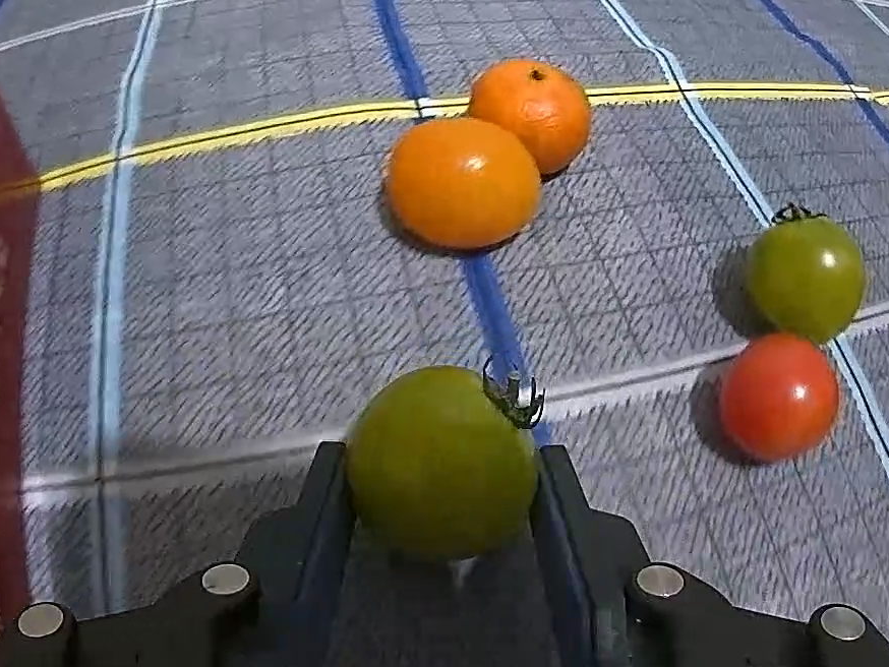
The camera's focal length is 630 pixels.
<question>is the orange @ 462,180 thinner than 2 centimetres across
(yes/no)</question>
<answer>no</answer>
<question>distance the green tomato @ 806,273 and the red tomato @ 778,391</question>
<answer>3.6 centimetres</answer>
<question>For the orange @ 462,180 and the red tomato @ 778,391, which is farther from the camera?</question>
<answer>the orange</answer>
